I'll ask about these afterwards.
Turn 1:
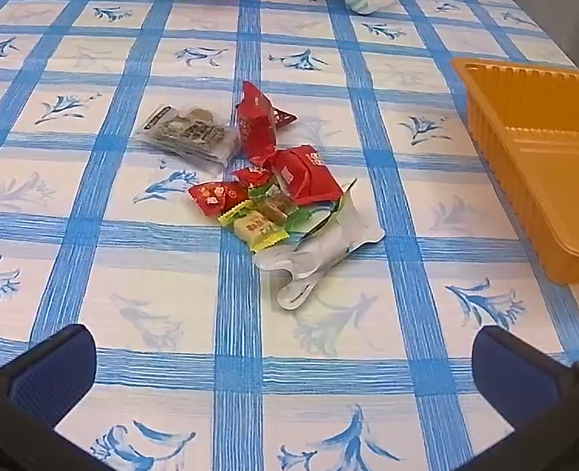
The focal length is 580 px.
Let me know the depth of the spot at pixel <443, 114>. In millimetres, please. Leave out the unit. 578
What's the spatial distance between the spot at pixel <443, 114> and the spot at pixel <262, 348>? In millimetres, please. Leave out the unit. 345
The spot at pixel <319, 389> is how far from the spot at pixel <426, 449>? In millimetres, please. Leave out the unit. 74
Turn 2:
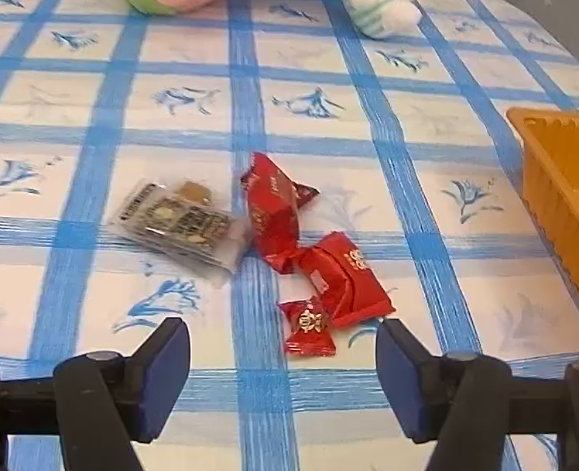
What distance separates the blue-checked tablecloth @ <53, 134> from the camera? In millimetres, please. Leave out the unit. 433
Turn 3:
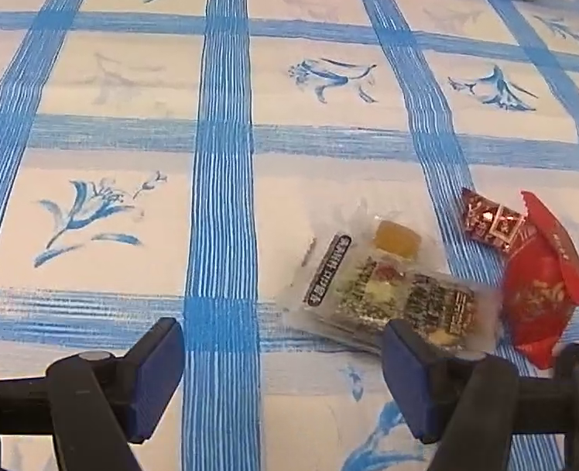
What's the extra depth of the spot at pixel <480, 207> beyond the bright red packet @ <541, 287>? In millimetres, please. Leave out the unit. 67
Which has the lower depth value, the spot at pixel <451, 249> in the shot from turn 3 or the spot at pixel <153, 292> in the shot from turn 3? spot at pixel <153, 292> in the shot from turn 3
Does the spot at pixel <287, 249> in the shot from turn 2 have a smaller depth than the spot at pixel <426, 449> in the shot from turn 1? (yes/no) No
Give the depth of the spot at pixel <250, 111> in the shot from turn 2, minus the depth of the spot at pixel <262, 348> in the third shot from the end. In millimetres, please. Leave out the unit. 131
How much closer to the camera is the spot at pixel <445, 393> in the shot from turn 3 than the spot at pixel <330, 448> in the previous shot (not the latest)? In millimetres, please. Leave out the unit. 184
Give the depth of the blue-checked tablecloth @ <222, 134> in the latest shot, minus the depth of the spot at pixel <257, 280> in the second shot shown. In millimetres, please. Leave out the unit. -65
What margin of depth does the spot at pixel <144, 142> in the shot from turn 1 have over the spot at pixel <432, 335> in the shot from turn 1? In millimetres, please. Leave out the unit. 109
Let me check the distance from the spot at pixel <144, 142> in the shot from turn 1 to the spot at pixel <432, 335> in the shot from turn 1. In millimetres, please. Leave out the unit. 286
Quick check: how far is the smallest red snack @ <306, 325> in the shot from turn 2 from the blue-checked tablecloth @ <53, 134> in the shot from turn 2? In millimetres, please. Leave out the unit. 263
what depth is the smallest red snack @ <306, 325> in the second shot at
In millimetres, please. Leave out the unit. 320
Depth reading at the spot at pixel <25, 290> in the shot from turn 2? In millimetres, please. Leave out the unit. 324
